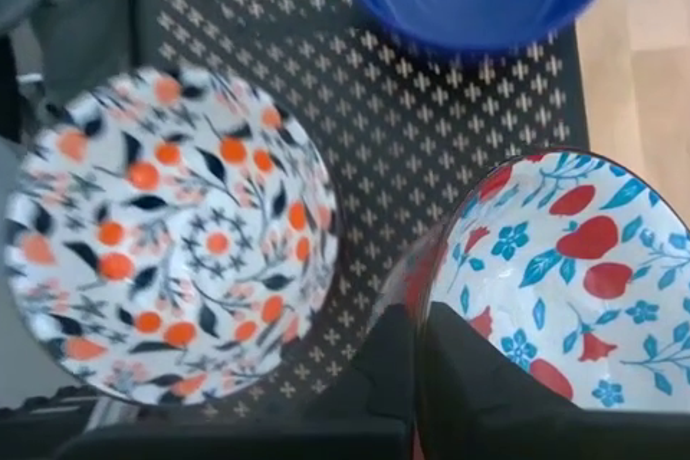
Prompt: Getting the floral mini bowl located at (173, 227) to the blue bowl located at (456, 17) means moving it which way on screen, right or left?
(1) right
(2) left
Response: (1)

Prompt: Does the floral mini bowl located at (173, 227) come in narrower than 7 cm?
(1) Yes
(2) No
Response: (2)

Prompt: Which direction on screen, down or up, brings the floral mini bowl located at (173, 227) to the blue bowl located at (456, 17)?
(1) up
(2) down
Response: (1)

